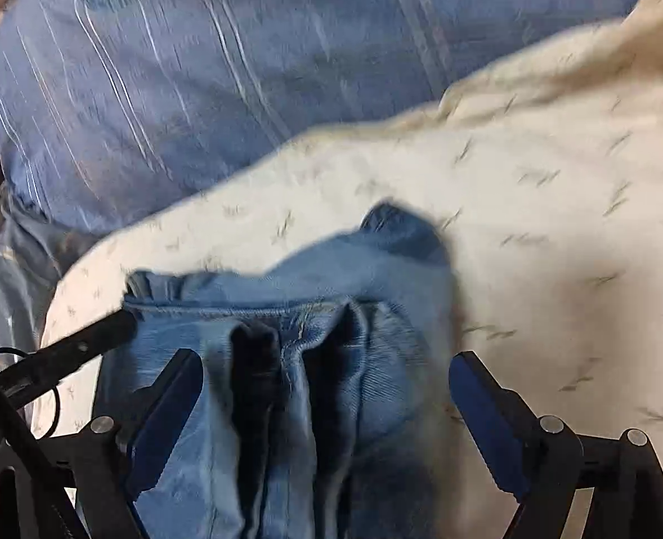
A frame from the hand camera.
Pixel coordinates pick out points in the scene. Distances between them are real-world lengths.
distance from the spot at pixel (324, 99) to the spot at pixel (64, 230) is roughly 50.4 centimeters
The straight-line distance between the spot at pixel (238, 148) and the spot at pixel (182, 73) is 10.7 centimeters.
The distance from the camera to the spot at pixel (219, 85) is 30.1 centimeters.
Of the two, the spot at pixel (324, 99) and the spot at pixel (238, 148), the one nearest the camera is the spot at pixel (324, 99).
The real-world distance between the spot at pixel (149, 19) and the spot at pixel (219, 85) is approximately 12.3 centimeters.
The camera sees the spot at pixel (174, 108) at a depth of 32.5 centimeters.
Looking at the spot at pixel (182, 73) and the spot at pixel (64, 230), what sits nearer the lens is the spot at pixel (182, 73).
